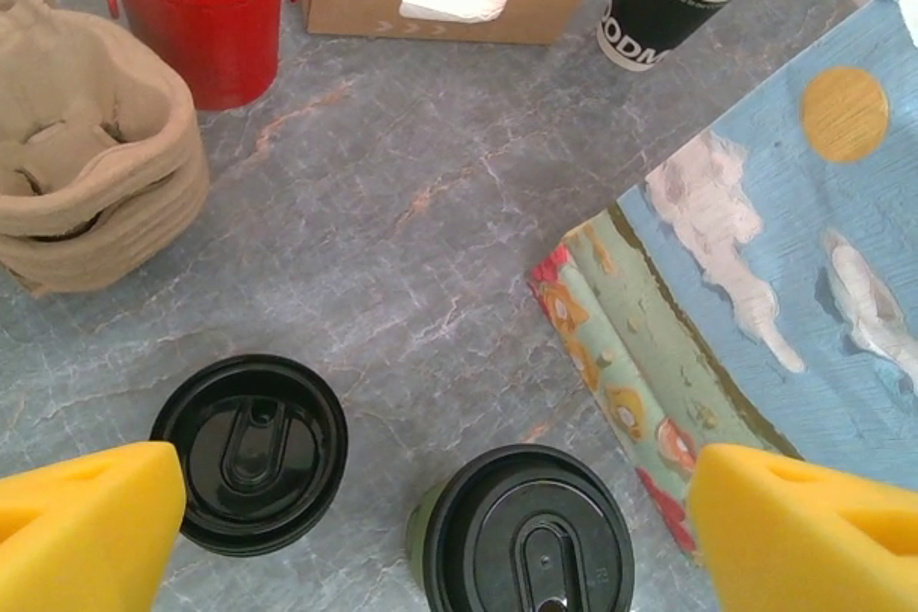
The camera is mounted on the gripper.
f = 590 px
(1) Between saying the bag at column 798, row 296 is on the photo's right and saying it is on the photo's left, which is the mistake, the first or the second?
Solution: the second
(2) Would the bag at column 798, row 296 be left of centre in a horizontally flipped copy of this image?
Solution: yes
